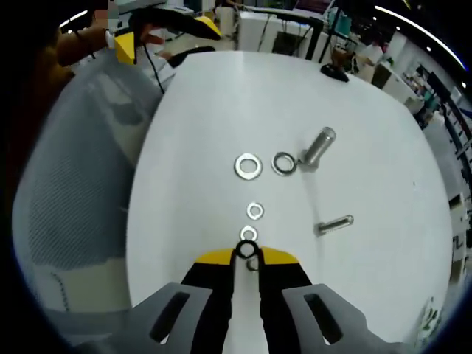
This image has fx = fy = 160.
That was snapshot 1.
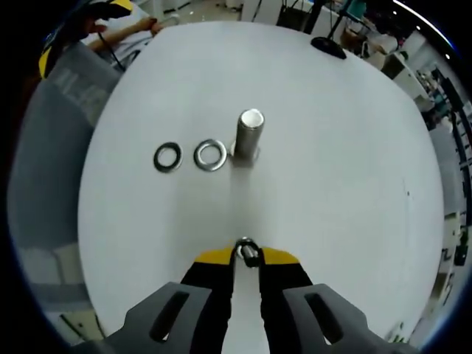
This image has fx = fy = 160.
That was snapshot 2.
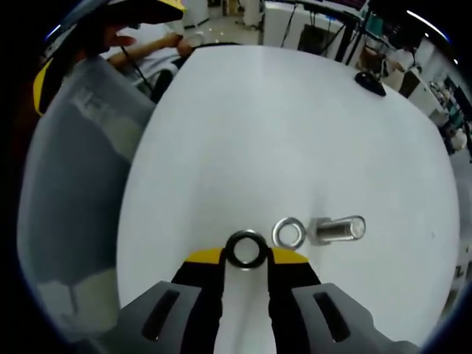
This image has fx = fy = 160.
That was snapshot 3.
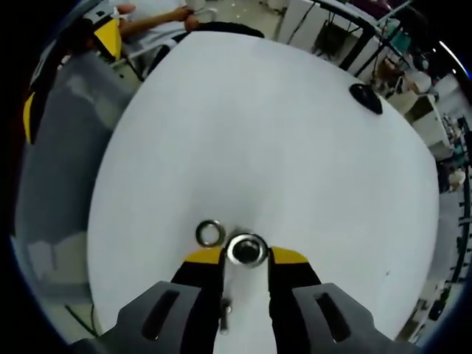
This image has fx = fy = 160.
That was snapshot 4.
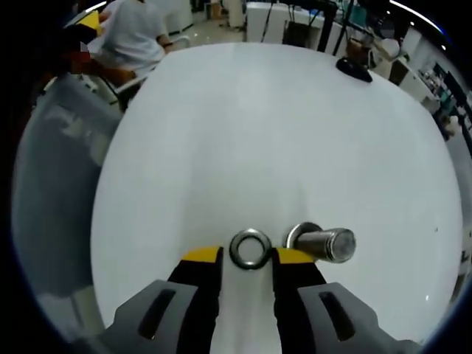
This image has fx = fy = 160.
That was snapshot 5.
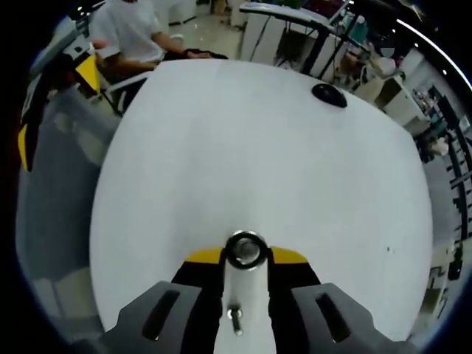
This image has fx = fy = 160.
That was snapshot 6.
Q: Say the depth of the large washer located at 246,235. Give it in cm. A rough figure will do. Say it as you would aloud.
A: thirteen centimetres
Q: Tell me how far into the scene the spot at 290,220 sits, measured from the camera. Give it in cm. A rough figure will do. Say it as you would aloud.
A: twenty-one centimetres
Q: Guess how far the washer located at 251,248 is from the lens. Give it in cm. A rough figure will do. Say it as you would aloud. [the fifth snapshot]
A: twelve centimetres
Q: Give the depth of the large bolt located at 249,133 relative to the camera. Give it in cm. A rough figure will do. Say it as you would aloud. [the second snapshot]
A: eleven centimetres
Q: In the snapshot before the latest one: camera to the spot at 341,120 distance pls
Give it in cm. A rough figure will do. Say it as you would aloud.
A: seventeen centimetres
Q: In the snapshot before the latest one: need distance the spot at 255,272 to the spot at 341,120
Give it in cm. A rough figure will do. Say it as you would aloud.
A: twenty-one centimetres
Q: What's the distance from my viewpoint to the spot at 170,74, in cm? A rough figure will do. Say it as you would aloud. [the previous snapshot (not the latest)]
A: twenty-three centimetres
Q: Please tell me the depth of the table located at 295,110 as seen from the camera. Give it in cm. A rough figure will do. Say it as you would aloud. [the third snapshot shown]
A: twenty centimetres
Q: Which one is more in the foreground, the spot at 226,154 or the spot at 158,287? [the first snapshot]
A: the spot at 158,287
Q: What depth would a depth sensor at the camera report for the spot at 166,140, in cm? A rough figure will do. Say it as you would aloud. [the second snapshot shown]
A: sixteen centimetres
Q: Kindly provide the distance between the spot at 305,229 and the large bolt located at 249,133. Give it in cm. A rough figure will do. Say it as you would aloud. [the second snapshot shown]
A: eleven centimetres
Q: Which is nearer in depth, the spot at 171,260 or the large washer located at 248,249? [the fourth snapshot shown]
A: the large washer located at 248,249
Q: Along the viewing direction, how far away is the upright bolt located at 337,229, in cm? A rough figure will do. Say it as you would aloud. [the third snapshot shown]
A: ten centimetres
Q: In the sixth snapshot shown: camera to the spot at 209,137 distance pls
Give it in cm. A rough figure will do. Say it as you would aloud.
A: twenty-four centimetres
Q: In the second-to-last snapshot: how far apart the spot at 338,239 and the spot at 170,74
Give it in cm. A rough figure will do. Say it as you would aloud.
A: thirty-four centimetres
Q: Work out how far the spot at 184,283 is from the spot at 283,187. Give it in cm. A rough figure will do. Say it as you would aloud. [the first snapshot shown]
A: fifteen centimetres
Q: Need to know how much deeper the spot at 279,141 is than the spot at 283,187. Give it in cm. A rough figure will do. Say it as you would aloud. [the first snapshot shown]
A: three centimetres
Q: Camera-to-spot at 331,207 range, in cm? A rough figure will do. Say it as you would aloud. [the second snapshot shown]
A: sixteen centimetres
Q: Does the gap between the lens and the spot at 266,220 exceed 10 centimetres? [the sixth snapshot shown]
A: yes
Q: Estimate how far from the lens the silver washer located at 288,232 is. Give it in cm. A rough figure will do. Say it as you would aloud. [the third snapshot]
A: fifteen centimetres
